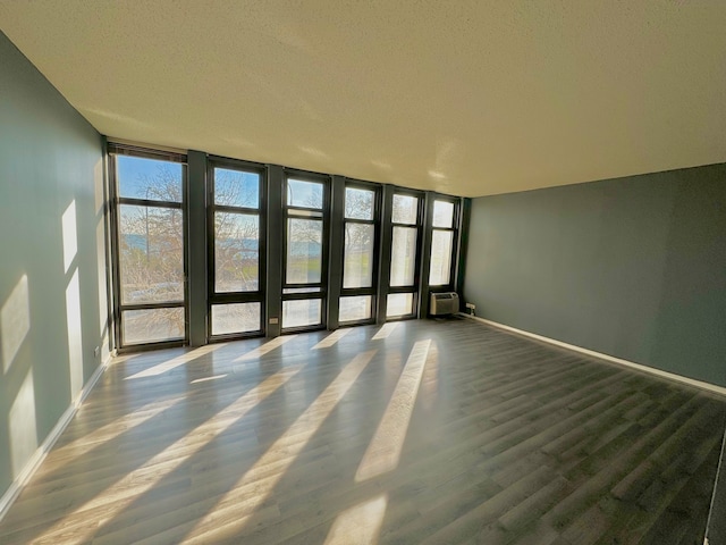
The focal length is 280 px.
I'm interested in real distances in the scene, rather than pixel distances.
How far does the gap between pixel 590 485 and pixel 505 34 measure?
9.38 ft

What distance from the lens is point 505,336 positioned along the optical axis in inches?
203

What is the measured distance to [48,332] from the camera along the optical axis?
82.7 inches

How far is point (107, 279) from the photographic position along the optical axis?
3373 mm

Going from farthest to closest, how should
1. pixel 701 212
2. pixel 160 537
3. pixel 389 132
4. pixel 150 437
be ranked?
pixel 701 212, pixel 389 132, pixel 150 437, pixel 160 537

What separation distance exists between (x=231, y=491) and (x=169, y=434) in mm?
876

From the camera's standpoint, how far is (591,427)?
2.54m

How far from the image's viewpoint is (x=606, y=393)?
3191 mm

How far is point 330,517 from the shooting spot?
5.26 feet

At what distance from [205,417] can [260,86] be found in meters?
2.75

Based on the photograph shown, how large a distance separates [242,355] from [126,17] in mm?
3382

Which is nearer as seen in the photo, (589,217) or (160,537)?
(160,537)

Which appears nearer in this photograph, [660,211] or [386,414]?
[386,414]

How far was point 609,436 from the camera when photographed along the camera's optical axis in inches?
95.7

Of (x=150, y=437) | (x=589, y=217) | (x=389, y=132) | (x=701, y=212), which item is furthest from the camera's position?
(x=589, y=217)

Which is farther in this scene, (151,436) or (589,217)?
(589,217)

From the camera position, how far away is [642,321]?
3.87m

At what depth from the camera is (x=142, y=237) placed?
3.66 metres

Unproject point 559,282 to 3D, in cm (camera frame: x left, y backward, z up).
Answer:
(-335, -479, -16)

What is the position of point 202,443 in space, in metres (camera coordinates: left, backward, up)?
(1.23, -2.15, -1.31)

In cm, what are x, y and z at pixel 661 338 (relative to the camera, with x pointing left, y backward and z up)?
(-394, -371, -88)

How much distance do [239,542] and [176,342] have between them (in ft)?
10.7

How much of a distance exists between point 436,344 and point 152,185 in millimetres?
4654
